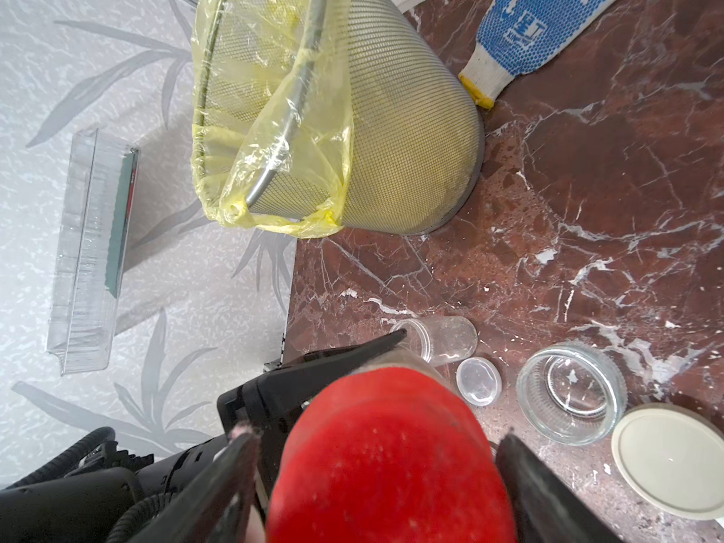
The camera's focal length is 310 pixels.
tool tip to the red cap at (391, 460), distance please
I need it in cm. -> 3.1
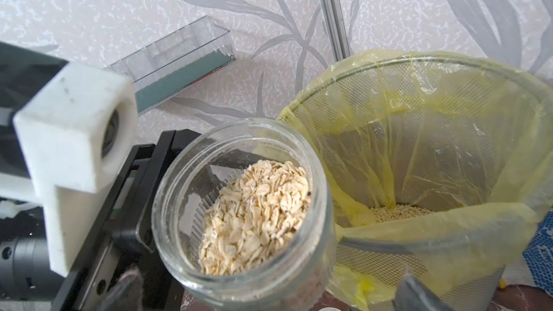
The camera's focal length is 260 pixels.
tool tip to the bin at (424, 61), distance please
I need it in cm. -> 33.2
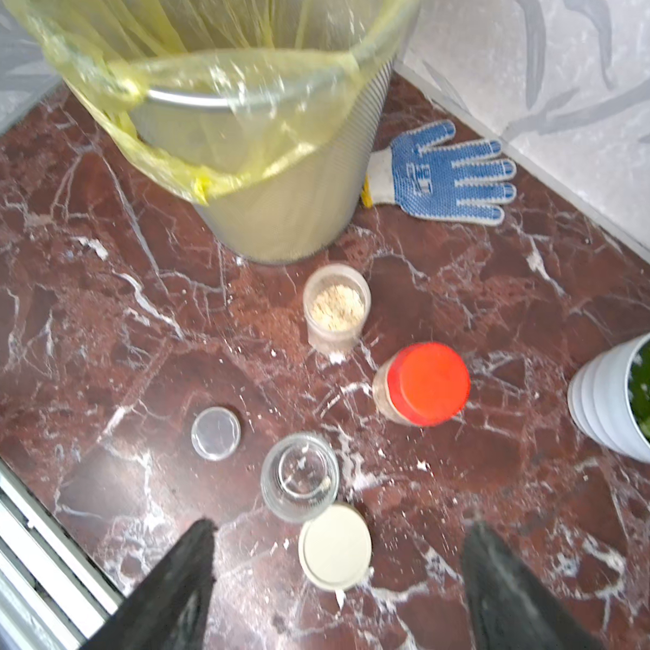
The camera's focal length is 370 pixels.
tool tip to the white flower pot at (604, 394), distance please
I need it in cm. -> 38.5
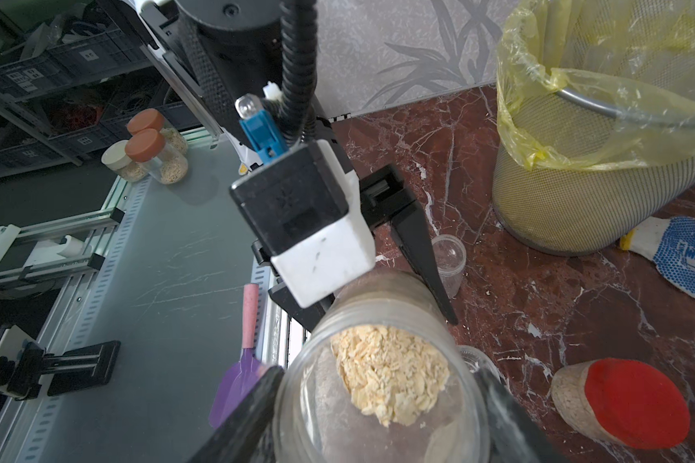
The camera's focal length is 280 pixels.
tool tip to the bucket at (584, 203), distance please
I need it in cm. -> 36.9
